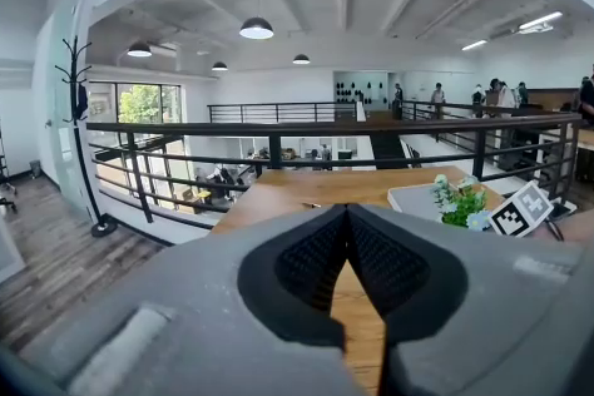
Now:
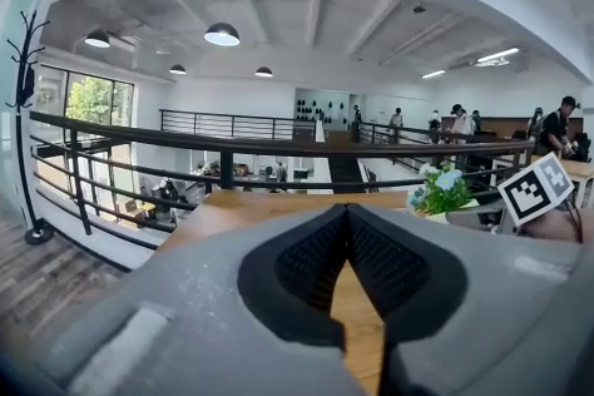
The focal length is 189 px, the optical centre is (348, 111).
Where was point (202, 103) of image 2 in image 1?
[246, 95]
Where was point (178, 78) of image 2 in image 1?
[221, 74]
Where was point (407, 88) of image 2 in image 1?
[448, 62]
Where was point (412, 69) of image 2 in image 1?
[451, 41]
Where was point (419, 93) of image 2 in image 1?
[460, 66]
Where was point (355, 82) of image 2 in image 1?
[392, 60]
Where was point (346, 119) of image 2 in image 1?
[386, 99]
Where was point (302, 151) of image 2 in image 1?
[344, 131]
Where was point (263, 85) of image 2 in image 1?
[302, 72]
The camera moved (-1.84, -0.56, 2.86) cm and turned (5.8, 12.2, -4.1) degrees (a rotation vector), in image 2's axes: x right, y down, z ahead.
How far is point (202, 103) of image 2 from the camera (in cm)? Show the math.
Match in image 1: (246, 95)
Lens distortion: too large to triangulate
Depth by eye ≈ 612.4 cm
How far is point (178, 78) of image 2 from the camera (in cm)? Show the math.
Match in image 1: (221, 74)
Lens distortion: too large to triangulate
Depth by eye ≈ 579.0 cm
